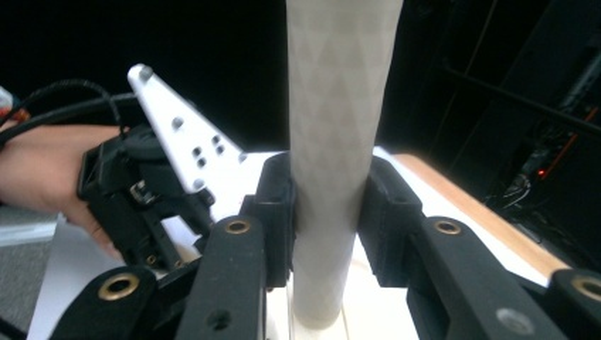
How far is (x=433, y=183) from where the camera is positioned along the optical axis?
54.9 centimetres

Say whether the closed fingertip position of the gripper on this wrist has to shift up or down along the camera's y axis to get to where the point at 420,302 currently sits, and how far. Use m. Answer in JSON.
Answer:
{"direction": "down", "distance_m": 0.025}

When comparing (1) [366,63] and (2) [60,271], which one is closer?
(1) [366,63]

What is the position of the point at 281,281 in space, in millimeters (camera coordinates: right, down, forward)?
(-5, 29, 81)

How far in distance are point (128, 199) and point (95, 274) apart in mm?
109

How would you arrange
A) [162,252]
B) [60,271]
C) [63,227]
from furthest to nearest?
[63,227] → [60,271] → [162,252]

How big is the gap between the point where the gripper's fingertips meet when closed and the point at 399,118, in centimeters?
141.5

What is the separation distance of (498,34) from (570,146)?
838 mm

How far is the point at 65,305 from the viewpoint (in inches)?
9.12

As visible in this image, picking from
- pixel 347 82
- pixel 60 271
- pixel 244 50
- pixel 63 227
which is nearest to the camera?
pixel 347 82

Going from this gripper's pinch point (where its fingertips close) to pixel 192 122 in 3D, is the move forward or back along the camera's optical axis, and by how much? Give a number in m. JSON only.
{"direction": "forward", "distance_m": 0.065}

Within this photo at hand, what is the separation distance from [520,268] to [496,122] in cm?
107.7

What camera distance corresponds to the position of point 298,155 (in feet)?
0.27

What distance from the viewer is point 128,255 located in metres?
0.20

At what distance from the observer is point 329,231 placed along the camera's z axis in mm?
93

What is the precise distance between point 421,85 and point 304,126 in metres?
1.42

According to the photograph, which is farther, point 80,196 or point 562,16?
point 562,16

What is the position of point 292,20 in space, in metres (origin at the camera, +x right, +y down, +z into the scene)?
(-0.002, -0.032, 0.065)

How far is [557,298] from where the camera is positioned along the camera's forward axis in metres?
0.06

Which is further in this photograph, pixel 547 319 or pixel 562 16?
pixel 562 16

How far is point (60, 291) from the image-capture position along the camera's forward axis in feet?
0.79

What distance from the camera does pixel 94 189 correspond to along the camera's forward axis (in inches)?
7.15

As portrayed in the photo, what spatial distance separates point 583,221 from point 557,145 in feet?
1.29

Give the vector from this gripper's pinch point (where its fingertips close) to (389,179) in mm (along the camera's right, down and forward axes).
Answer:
(16, -4, -26)

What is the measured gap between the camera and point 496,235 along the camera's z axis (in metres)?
0.45

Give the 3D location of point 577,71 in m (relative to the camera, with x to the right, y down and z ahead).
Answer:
(1.353, -0.479, 1.493)

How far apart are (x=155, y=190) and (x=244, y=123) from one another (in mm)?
841
